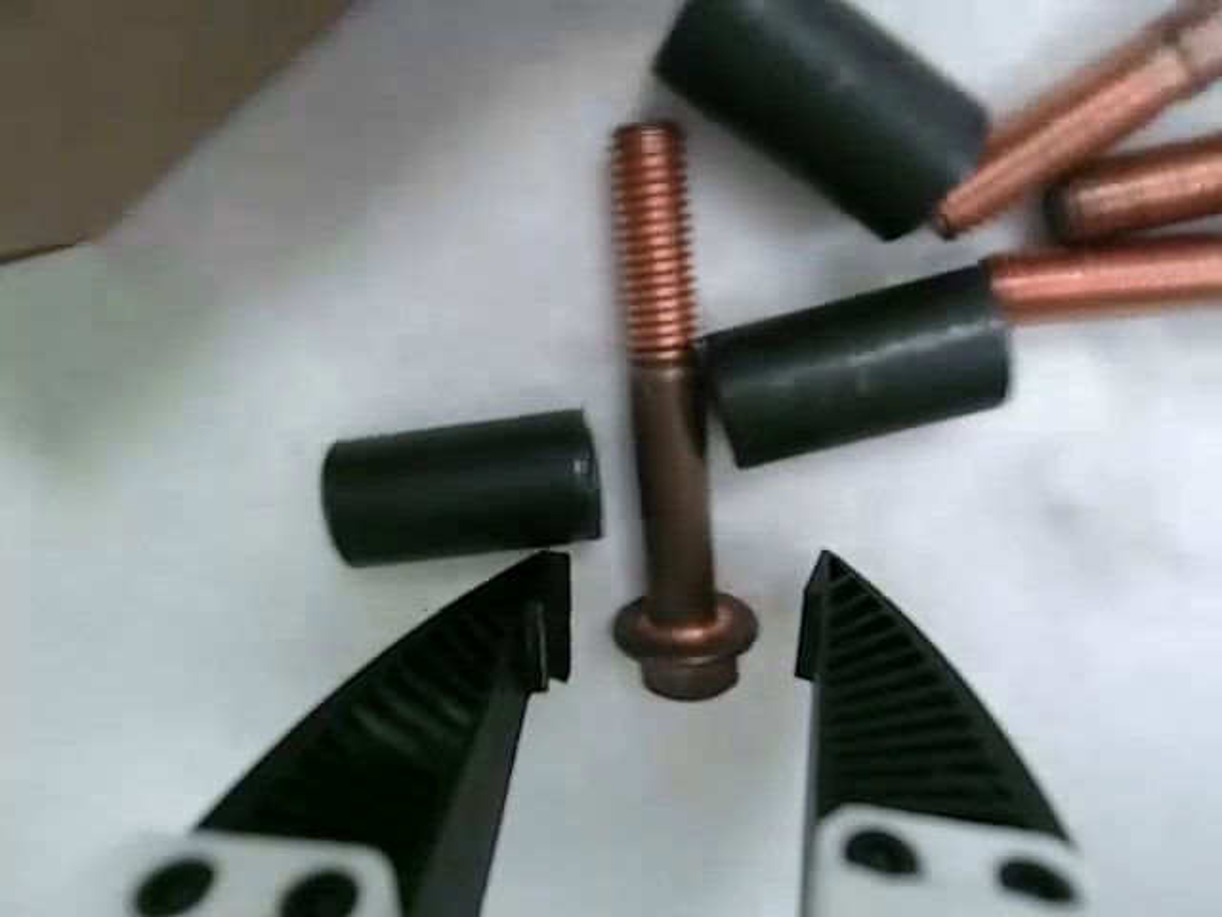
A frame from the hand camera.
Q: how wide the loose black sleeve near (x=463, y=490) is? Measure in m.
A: 0.018 meters.
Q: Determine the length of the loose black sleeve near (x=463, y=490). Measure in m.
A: 0.038 meters.
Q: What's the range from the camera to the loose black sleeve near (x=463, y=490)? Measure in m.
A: 0.115 meters.
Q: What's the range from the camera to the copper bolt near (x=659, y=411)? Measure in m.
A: 0.116 meters.
